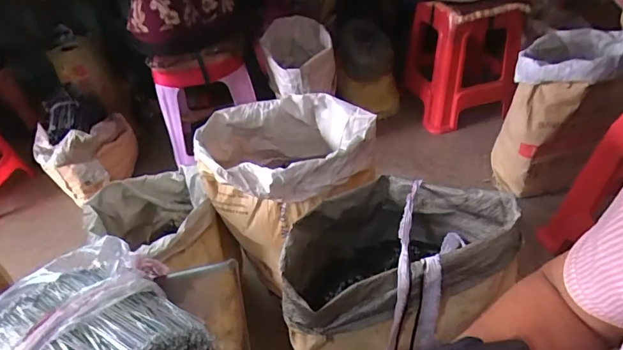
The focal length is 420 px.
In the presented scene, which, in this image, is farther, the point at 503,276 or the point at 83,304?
the point at 503,276

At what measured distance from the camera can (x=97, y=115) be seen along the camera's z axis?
167.6 centimetres

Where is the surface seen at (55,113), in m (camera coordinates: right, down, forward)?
(-0.974, -0.234, 1.592)

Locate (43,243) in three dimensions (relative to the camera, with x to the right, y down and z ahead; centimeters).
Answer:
(-101.7, 26.1, 159.1)

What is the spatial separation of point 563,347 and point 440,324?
295mm

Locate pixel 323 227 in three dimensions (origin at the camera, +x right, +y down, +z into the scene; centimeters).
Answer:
(2.4, 10.4, 83.6)

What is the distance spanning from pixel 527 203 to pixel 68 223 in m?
1.84

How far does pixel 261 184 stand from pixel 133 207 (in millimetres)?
487

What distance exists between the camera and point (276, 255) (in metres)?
0.93

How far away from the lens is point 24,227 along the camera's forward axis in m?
1.73

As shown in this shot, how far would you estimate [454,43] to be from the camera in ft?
7.71

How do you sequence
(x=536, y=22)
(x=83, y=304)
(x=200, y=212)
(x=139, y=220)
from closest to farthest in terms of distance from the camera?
(x=83, y=304) < (x=200, y=212) < (x=139, y=220) < (x=536, y=22)

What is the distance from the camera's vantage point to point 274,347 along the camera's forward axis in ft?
4.11

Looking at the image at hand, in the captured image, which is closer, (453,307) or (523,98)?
(453,307)

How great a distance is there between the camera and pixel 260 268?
3.441 feet

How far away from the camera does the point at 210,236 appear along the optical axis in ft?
3.12

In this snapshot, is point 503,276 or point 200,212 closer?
point 503,276

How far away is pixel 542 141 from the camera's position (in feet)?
4.90

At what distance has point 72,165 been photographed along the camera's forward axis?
1.63 m

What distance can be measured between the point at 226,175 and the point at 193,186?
0.28m

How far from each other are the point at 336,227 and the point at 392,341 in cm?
28.5

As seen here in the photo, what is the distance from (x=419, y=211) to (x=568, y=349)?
0.48 meters

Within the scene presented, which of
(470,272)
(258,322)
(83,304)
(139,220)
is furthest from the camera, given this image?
(258,322)
